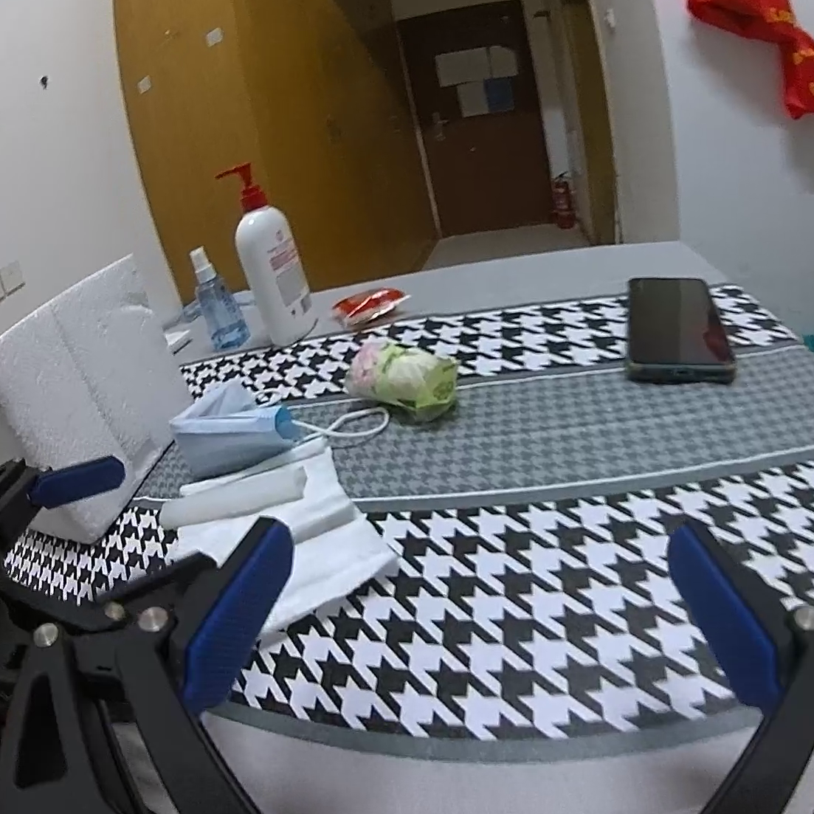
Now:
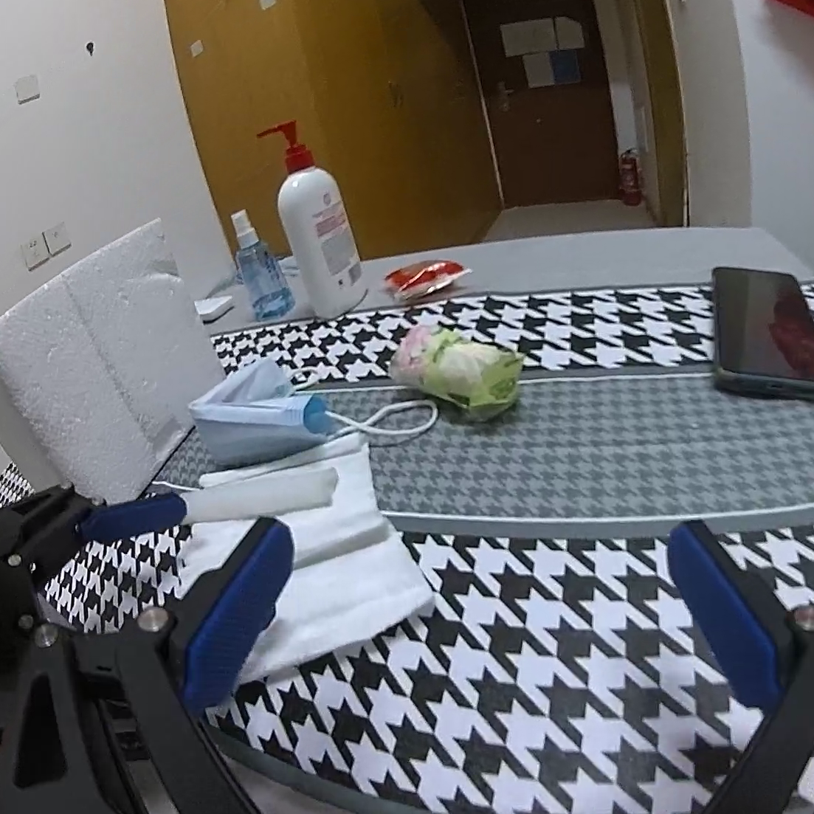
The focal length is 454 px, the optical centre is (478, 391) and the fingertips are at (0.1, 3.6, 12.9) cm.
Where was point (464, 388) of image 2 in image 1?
[411, 393]
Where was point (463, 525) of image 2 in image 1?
[417, 503]
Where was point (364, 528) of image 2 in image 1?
[332, 509]
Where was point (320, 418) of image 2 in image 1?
[288, 426]
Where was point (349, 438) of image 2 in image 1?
[314, 442]
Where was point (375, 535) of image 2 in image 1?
[343, 516]
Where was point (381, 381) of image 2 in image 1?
[336, 396]
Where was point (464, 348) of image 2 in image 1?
[409, 359]
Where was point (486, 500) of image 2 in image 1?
[435, 482]
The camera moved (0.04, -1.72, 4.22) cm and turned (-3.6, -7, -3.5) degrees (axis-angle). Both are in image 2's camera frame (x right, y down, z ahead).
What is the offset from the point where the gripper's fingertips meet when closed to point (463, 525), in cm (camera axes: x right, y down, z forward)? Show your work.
Same point in image 1: (417, 503)
Lens distortion: small
Without the rotation = (417, 503) rotated by (3.6, 7, 3.5) degrees = (468, 470)
Disparity in y = 470 − 525 = -55 px
Pixels from centre = 470 − 391 = 79 px
Depth = (focal length × move down − pixels from centre × move ahead) ÷ disparity = (454 × (-1.72) − 79 × 4.22) ÷ (-55) = (-780.88 − 333.38) ÷ (-55) = -1114.26 ÷ (-55) = 20.3 cm
Right of the camera ≈ -0.7 cm
Down from the camera ≈ 6.2 cm
Offset = (right, down, depth) − fingertips = (-0.7, 6.2, 20.3) − (0.1, 3.6, 12.9) = (-0.8, 2.6, 7.4) cm
Between the fingers? no
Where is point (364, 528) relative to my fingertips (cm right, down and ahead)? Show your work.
Same point in image 1: (332, 509)
Lens distortion: small
Without the rotation = (332, 509) rotated by (3.6, 7, 3.5) degrees = (387, 469)
Disparity in y = 469 − 528 = -59 px
Pixels from centre = 469 − 391 = 78 px
Depth = (focal length × move down − pixels from centre × move ahead) ÷ disparity = (454 × (-1.72) − 78 × 4.22) ÷ (-59) = (-780.88 − 329.16) ÷ (-59) = -1110.04 ÷ (-59) = 18.8 cm
Right of the camera ≈ -5.0 cm
Down from the camera ≈ 6.0 cm
Offset = (right, down, depth) − fingertips = (-5.0, 6.0, 18.8) − (0.1, 3.6, 12.9) = (-5.1, 2.4, 5.9) cm
Between the fingers? no
